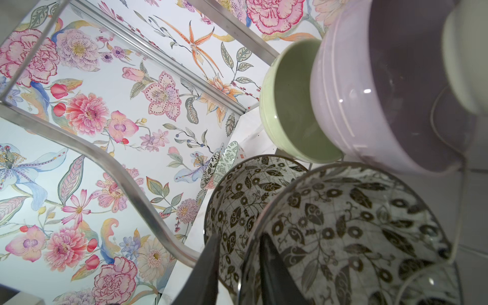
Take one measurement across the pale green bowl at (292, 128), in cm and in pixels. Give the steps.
Actual size ~ 9.6 cm
Edges: (284, 50), (306, 161)
Size in the image = sqrt((306 - 284)**2 + (161 - 50)**2) = 113 px
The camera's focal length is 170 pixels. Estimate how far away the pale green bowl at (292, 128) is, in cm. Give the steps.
Depth = focal length * actual size / size in the image = 170 * 9.6 / 113 = 14.4 cm
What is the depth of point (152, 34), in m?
0.580
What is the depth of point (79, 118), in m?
0.569
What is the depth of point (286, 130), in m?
0.147
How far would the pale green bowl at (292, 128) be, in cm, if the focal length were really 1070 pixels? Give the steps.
Depth = focal length * actual size / size in the image = 1070 * 9.6 / 113 = 90.9 cm
